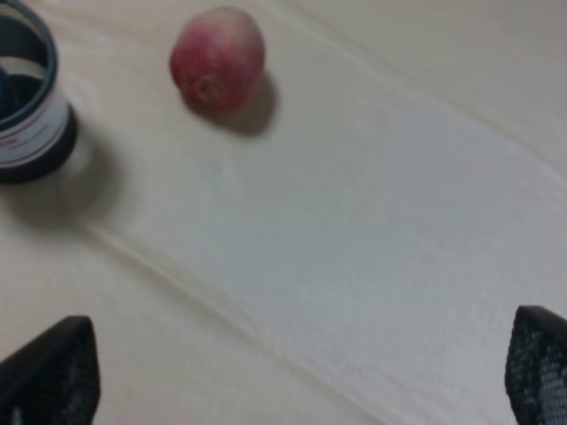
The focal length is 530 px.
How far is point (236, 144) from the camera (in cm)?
41.8
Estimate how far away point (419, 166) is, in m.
0.446
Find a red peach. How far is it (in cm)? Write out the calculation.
Position in the image: (219, 50)
Edge pixels: (177, 43), (261, 72)
Size in pixels = sqrt((261 - 177)^2 + (72 - 43)^2) = 89 px
Physical size: about 6.3 cm
Depth = focal length * physical size / size in pixels = 530 * 6.3 / 89 = 37.5 cm
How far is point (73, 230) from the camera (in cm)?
37.5
